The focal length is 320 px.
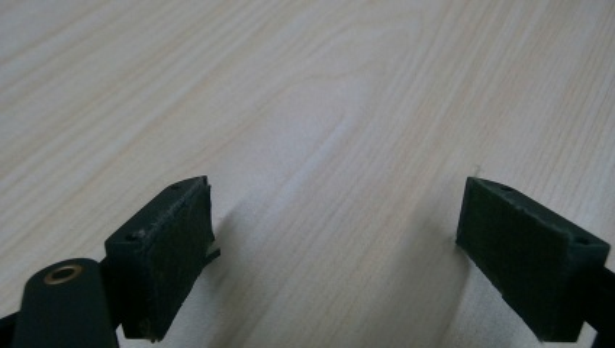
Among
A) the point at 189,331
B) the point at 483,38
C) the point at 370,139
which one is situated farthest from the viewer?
the point at 483,38

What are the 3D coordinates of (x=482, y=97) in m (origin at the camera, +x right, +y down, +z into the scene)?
(0.071, -0.031, 0.127)

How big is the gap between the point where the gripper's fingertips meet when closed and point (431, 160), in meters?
0.038

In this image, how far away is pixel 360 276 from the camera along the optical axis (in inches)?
3.92

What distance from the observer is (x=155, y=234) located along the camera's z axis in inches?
2.46

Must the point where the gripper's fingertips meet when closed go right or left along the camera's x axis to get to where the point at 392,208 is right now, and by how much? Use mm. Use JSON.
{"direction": "right", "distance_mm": 20}

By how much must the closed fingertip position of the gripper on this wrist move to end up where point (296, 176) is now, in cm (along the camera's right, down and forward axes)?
(-1.4, -0.7, 0.1)

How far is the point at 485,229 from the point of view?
0.264ft

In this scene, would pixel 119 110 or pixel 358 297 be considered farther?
pixel 119 110

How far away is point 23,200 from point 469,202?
0.491 feet

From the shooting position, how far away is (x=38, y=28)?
0.152 m

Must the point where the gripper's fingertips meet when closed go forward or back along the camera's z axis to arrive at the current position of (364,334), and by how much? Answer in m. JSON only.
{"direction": "back", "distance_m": 0.021}

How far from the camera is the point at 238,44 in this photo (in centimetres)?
14.4

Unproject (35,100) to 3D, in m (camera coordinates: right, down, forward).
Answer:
(-0.116, -0.031, 0.133)

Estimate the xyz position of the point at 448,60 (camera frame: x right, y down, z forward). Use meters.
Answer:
(0.062, -0.050, 0.137)

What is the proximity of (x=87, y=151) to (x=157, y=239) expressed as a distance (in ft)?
0.273

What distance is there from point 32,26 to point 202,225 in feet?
0.502

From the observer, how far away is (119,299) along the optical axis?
6.1cm

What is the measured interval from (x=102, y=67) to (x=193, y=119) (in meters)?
0.055

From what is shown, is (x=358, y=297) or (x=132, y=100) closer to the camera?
(x=358, y=297)

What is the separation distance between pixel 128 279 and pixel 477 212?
3.27 inches

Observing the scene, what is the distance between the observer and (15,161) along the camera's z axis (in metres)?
0.120

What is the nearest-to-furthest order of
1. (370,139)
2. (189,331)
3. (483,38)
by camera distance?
1. (189,331)
2. (370,139)
3. (483,38)

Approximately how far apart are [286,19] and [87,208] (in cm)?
11.6

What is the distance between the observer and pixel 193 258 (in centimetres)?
7.9

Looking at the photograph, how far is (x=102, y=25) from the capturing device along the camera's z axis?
0.499 ft

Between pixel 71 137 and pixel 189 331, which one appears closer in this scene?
pixel 189 331
